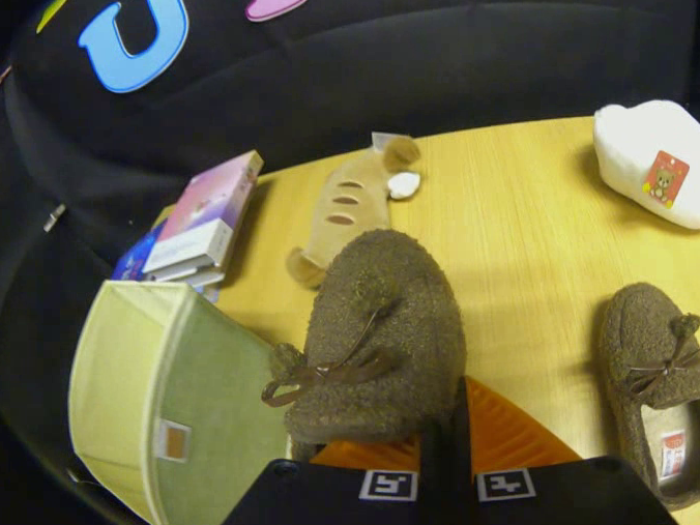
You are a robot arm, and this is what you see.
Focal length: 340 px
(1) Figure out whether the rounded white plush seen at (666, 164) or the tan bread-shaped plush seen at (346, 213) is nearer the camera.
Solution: The rounded white plush is closer to the camera.
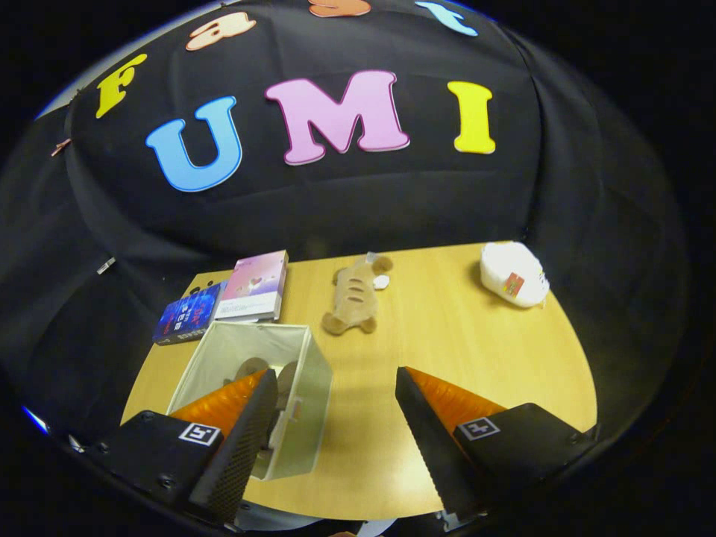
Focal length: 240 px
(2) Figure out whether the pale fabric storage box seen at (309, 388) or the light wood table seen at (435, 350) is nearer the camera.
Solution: The pale fabric storage box is closer to the camera.
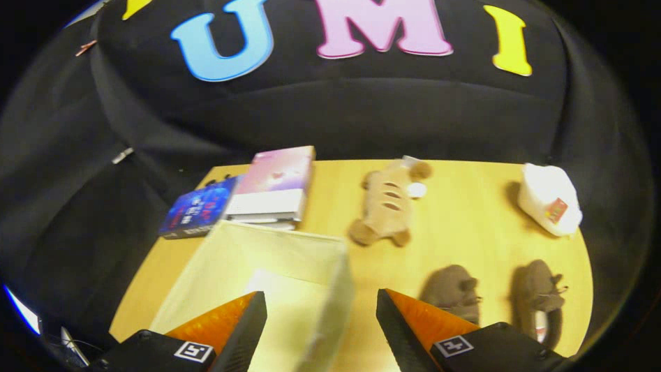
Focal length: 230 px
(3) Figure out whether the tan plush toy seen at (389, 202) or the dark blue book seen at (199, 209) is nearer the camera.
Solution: The tan plush toy is closer to the camera.
